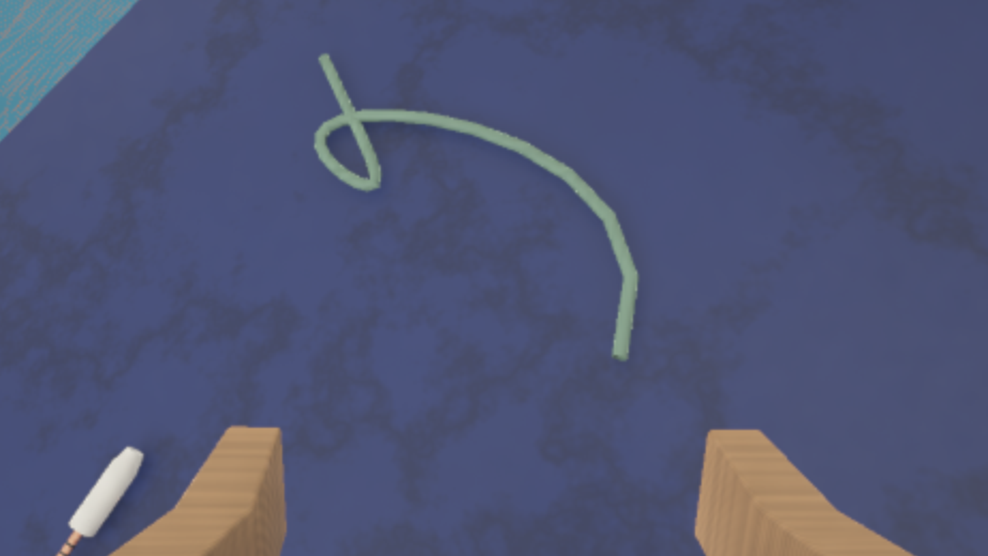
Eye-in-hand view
wrist cam up-down from the tool axis to the plug:
Down 0.102 meters.
gap fingertips the surface at [422, 150]:
0.207 meters.
end effector lateral offset to the plug:
Left 0.125 meters.
the plug forward separation from fingertips along the tool axis:
0.135 meters.
